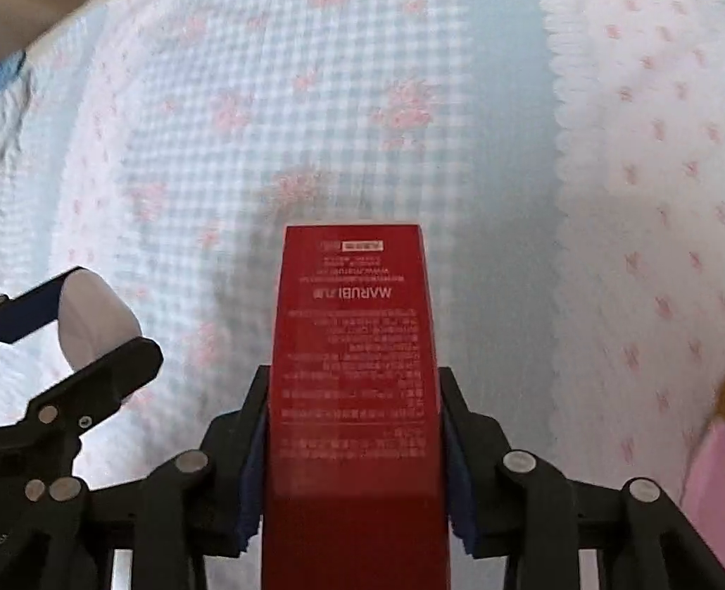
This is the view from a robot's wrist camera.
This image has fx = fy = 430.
Q: Give the depth of the surface at (293, 133) relative to the camera. Answer in mm. Format: JSON
A: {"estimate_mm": 322}
Q: Estimate the real-world distance between the surface at (367, 14) and the surface at (486, 369). Answer in mm. Format: JSON
A: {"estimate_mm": 293}
Q: Locate a tall red Marubi box and estimate the distance from the camera (mm). Format: JSON
A: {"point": [355, 394], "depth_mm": 97}
